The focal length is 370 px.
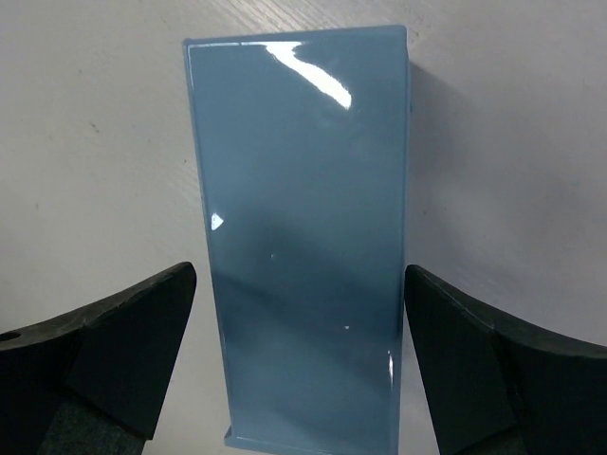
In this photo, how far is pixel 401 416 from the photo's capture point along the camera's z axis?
22.6 centimetres

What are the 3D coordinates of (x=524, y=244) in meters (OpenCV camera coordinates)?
(0.103, 0.009, 0.180)

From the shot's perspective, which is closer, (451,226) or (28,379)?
(28,379)

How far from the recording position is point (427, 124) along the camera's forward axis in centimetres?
17.5

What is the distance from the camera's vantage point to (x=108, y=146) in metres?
0.220

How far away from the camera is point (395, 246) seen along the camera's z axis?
0.122 meters

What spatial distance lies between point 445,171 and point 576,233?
0.067 metres

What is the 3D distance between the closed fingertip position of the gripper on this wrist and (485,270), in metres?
0.102

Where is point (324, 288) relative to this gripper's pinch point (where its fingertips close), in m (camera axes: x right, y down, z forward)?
(0.010, 0.003, -0.018)

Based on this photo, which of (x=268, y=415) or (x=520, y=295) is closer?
(x=268, y=415)

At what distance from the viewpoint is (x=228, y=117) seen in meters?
0.122

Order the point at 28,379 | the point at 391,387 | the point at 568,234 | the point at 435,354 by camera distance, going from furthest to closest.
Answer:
the point at 568,234 → the point at 391,387 → the point at 435,354 → the point at 28,379

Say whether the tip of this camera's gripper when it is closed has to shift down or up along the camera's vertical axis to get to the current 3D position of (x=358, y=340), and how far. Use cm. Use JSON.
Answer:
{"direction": "down", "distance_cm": 2.3}

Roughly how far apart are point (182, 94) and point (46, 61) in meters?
0.088

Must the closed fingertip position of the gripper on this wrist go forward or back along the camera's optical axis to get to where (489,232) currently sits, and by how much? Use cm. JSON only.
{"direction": "forward", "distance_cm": 3.3}

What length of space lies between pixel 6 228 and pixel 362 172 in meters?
0.273

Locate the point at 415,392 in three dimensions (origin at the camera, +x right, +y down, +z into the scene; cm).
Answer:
(6.2, 10.0, 21.9)

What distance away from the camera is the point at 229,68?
0.385ft

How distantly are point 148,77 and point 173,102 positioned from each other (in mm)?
19

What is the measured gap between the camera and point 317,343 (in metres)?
0.138

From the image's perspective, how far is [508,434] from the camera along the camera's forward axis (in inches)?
2.80

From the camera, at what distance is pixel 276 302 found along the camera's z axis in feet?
0.449

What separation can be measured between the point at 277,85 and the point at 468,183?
0.109m

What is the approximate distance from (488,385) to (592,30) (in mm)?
154

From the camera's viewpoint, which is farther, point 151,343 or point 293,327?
point 293,327

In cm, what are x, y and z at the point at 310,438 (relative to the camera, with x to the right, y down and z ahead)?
(-0.1, 8.8, 15.1)

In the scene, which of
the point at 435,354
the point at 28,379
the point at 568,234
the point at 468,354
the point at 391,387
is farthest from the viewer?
the point at 568,234
